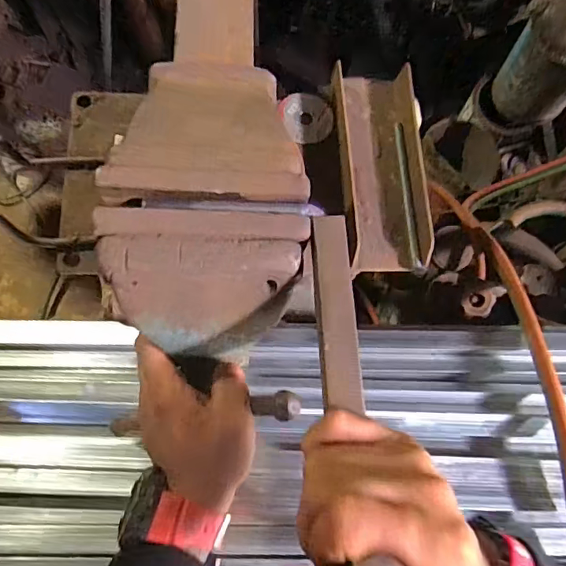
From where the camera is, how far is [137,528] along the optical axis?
308 millimetres

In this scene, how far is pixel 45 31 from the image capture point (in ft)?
4.387

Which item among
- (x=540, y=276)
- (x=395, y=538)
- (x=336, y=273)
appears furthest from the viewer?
(x=540, y=276)

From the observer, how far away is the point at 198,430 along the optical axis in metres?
0.319

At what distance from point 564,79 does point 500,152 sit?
0.182m

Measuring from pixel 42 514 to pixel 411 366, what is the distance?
443 mm

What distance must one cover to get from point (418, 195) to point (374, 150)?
79mm

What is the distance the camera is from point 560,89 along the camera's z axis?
40.26 inches

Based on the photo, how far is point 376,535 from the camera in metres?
0.190

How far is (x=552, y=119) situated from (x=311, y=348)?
34.66 inches

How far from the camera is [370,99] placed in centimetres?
55.9

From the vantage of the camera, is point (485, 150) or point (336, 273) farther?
point (485, 150)

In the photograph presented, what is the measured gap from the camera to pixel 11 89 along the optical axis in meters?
1.335

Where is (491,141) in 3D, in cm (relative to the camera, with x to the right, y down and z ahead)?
(47.6, -32.3, 112.4)

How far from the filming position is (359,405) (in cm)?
26.2

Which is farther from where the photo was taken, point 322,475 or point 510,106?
point 510,106

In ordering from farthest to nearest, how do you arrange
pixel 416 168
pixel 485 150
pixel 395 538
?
pixel 485 150, pixel 416 168, pixel 395 538

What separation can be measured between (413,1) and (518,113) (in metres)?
0.378

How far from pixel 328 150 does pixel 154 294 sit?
1.041ft

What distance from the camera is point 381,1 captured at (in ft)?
3.948

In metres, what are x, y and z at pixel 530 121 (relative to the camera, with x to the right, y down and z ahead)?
(0.553, -0.361, 1.097)

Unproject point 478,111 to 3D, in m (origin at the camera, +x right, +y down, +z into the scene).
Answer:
(0.458, -0.402, 1.155)

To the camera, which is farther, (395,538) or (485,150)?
(485,150)
